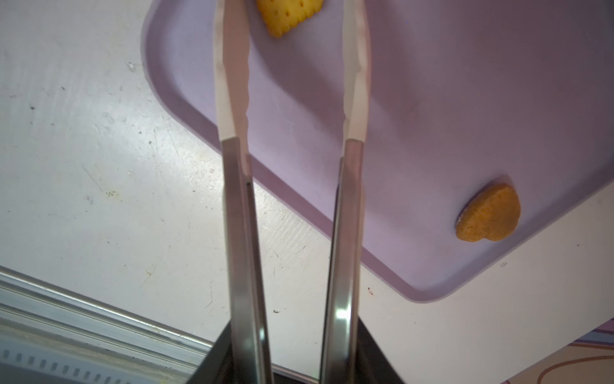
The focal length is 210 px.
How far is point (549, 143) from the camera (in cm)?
17.1
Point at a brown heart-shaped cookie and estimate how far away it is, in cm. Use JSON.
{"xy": [488, 213], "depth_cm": 18.1}
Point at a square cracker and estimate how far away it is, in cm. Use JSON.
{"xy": [288, 15], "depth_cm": 11.8}
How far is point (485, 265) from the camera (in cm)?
21.1
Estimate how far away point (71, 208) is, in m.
0.167
